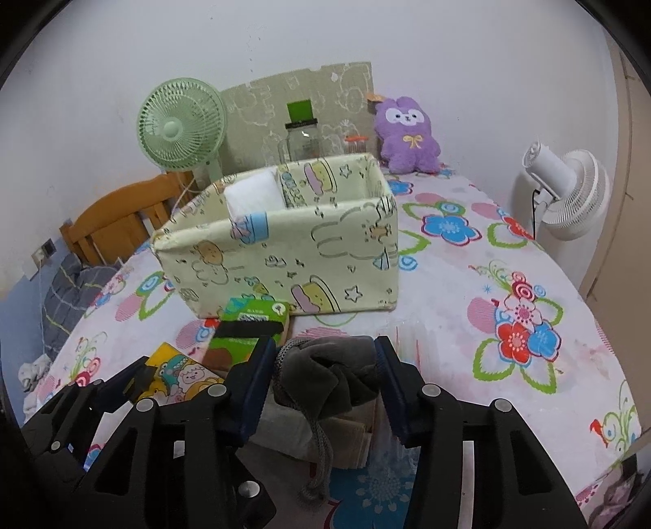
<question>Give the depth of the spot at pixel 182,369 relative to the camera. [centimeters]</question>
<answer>12.0 cm.</answer>
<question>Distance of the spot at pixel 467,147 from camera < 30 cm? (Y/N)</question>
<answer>N.</answer>
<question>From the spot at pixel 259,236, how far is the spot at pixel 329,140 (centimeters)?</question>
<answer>54.2 cm.</answer>
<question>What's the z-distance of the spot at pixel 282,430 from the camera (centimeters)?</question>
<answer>12.3 cm.</answer>
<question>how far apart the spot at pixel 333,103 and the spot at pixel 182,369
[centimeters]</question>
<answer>64.3 cm.</answer>
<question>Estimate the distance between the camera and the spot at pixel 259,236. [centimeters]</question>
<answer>16.1 cm.</answer>
